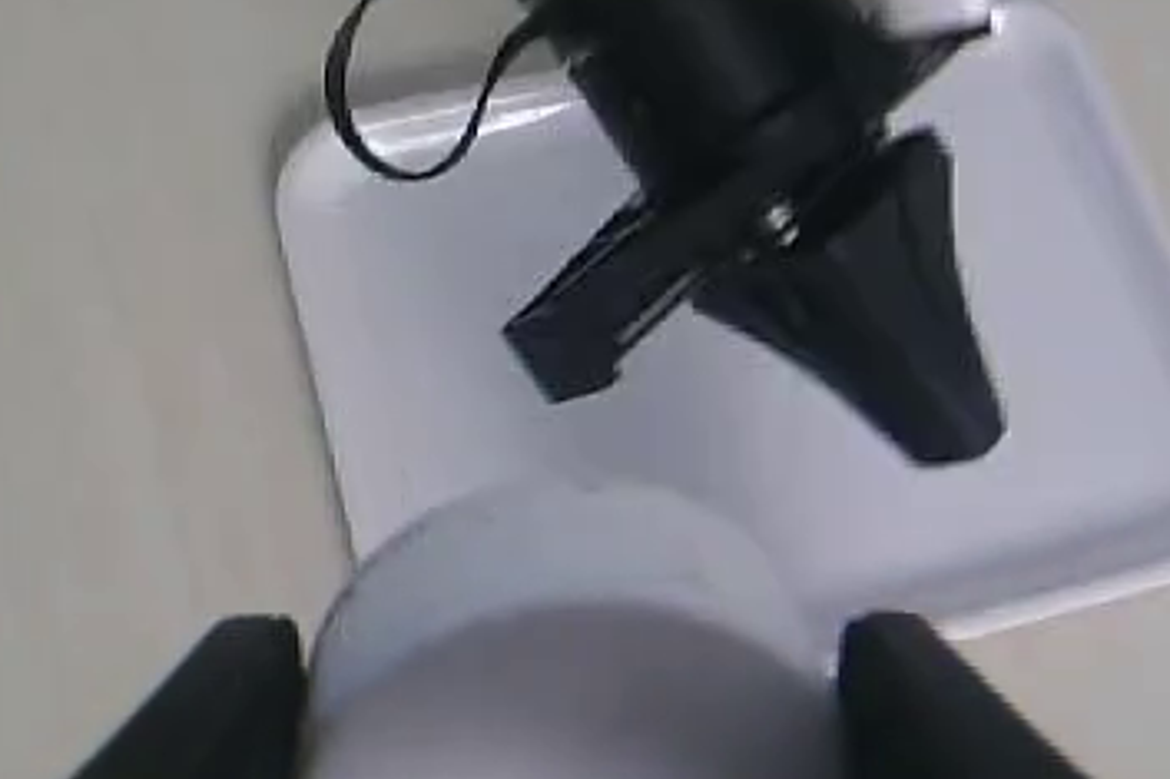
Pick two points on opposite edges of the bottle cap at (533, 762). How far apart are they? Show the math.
True size ≈ 3.5 cm
Edge pixels: (303, 762), (836, 762)
Apparent size = 836 - 303 = 533 px
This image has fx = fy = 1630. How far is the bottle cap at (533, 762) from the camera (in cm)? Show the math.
Distance = focal length × true size / apparent size = 1630 × 3.5 / 533 = 10.7 cm
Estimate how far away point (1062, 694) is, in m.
0.450
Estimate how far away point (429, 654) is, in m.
0.104
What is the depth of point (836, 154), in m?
0.325
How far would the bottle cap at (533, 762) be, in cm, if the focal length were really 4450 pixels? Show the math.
Distance = focal length × true size / apparent size = 4450 × 3.5 / 533 = 29.2 cm
